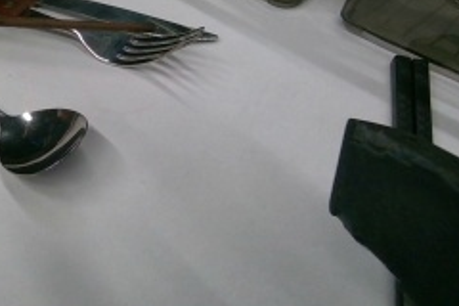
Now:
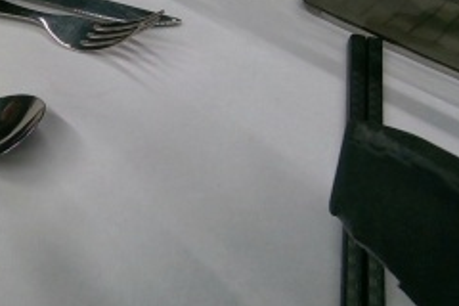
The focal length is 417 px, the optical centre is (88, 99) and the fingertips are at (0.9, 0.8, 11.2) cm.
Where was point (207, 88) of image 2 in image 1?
[247, 107]
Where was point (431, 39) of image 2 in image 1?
out of view
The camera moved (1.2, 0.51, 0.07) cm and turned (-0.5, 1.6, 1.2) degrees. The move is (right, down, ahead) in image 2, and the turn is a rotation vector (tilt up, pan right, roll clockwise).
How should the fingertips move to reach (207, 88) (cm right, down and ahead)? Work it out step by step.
Same point in image 1: (247, 107)
Lens distortion: small
Without the rotation = (247, 107) rotated by (0.5, -1.6, -1.2) degrees = (234, 100)
Disparity in x = 234 - 207 = 27 px
Pixels from centre = 234 - 88 = 146 px
Depth = (focal length × move right - pixels from centre × move ahead) / disparity = (417 × 1.2 - 146 × 0.07) / 27 = (500.4 - 10.22) / 27 = 490.18 / 27 = 18.2 cm
Right of the camera = (x - centre x) × depth / focal length = (207 - 88) × 18.2 / 417 = 5.2 cm
Down from the camera = (y - centre y) × depth / focal length = (88 - 99) × 18.2 / 417 = -0.5 cm
From the fingertips = (right, down, depth) - fingertips = (5.2, -0.5, 18.2) - (0.9, 0.8, 11.2) = (4.3, -1.3, 7.0) cm
Would closing now pinch that exact spot? no
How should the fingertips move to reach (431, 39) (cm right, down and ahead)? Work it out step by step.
Same point in image 1: out of view, so can't triangulate
Depth by eye ≈ 16.8 cm
Right of the camera ≈ 14.0 cm
Down from the camera ≈ -2.4 cm
From the fingertips = (right, down, depth) - fingertips = (14.0, -2.4, 16.8) - (0.9, 0.8, 11.2) = (13.1, -3.2, 5.6) cm
Would closing now pinch that exact spot? no
